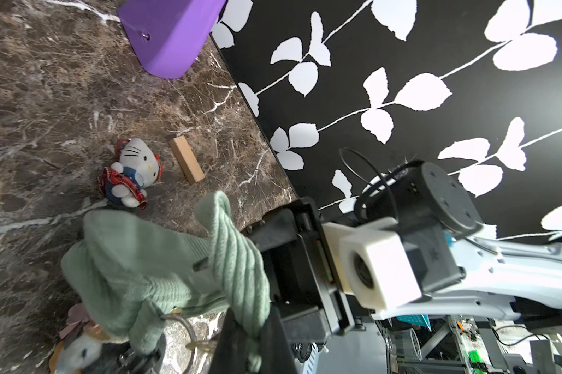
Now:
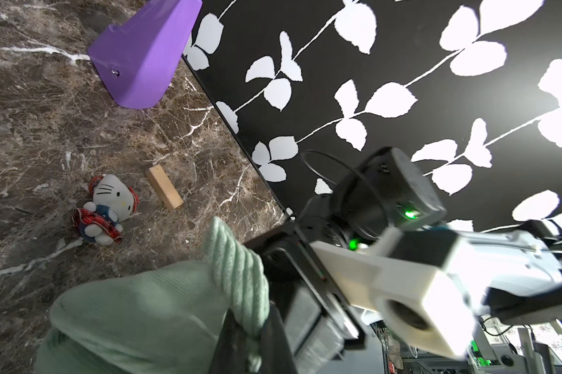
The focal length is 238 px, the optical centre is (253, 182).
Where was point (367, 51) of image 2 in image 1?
[403, 38]
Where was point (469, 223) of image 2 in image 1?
[493, 228]
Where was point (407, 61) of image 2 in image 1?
[446, 51]
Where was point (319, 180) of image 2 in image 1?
[337, 172]
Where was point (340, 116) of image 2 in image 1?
[367, 105]
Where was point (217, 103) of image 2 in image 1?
[240, 84]
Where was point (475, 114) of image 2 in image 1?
[514, 113]
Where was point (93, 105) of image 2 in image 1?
[121, 68]
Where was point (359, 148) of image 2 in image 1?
[384, 141]
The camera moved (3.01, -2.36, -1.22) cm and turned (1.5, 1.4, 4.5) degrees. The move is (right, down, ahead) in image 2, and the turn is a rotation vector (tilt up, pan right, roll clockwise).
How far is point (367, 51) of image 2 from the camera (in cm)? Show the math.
In image 1: (403, 38)
Lens distortion: small, but non-square pixels can throw off triangulation
Estimated depth: about 55.2 cm
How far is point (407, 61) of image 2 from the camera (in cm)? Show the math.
In image 1: (446, 51)
Lens distortion: small, but non-square pixels can throw off triangulation
Estimated depth: about 53.4 cm
